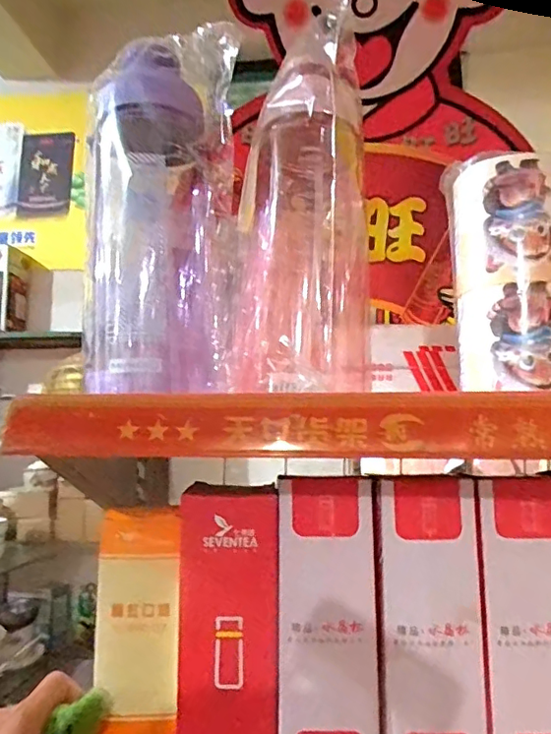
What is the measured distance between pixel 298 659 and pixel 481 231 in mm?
319

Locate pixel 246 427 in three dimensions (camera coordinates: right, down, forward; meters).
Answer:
(-0.017, 0.036, 0.332)

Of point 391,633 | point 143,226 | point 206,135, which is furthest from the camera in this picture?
point 206,135

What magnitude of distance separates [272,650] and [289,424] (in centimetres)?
17.5

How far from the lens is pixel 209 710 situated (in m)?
0.39

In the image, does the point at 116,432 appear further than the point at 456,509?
No

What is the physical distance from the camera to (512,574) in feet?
1.29

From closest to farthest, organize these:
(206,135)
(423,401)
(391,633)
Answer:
1. (423,401)
2. (391,633)
3. (206,135)

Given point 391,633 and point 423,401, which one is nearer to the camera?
point 423,401

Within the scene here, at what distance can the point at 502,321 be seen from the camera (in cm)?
35.4

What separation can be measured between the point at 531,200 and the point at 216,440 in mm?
251

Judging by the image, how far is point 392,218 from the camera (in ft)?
2.18

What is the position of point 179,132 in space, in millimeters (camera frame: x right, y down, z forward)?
(-78, -191, 456)

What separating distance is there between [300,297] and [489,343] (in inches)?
6.88

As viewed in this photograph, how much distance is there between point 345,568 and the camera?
15.61 inches

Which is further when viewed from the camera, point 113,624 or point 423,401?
point 113,624

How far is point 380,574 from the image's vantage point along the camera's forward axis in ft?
1.29

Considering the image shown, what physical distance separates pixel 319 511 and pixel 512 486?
14.0 centimetres

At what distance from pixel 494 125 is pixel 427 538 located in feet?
1.59

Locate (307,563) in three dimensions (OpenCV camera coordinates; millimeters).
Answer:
(23, 140, 398)

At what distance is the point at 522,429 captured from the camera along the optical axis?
319mm

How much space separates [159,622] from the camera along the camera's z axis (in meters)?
0.41

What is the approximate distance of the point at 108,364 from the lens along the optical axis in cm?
41.0
